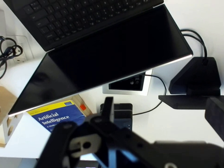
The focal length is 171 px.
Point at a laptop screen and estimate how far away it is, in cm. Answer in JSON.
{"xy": [112, 51], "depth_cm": 34.2}
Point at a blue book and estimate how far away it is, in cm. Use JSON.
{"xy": [62, 114], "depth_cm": 55.5}
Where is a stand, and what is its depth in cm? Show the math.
Pixel: (195, 77)
Opposite edges: (175, 75), (219, 76)
Apparent size = √((219 − 175)² + (76 − 75)²) = 44 px
Physical size ≈ 13.7 cm
Depth = focal length × physical size ÷ apparent size = 171 × 13.7 ÷ 44 = 53.2 cm
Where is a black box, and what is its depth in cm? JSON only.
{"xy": [123, 116], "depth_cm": 57.9}
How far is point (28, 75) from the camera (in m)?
0.532
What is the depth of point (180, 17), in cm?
43.4
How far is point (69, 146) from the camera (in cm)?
9.4
